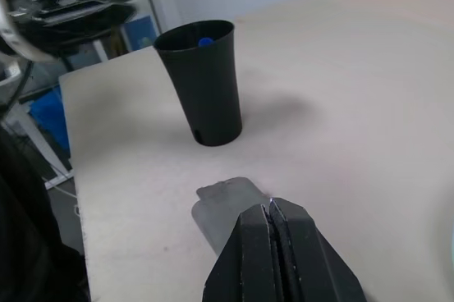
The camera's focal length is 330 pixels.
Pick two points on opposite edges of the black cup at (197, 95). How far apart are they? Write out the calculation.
Real span ≈ 12.8 cm
Edge pixels: (192, 23), (202, 144)
Span in pixels = √((202 − 192)² + (144 − 23)²) = 121 px
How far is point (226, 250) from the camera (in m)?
0.073
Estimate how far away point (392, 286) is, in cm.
20.6
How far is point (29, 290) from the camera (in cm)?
76.1
